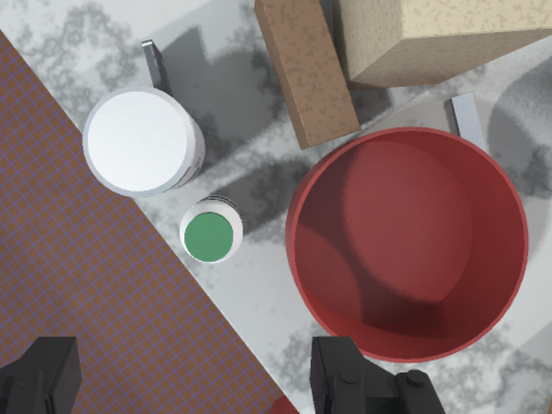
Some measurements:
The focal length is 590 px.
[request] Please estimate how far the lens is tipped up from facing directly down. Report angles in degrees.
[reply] Around 5°.
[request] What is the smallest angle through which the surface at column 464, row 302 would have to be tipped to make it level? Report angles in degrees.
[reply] Around 88°.
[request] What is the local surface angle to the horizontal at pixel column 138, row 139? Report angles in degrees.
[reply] Around 0°.
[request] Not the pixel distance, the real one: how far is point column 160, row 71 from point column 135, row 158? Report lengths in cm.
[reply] Around 9cm.
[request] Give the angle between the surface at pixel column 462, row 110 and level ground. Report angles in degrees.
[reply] Around 1°.
